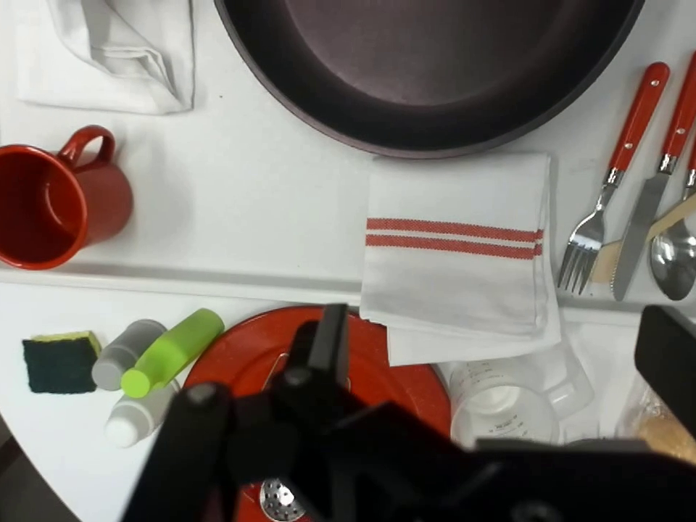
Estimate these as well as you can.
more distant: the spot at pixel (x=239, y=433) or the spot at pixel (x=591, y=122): the spot at pixel (x=591, y=122)
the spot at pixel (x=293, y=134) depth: 0.45 meters
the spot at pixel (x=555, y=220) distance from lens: 0.43 meters
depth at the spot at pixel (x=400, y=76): 0.42 meters
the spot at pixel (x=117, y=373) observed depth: 0.43 meters
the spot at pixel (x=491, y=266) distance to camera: 0.43 meters
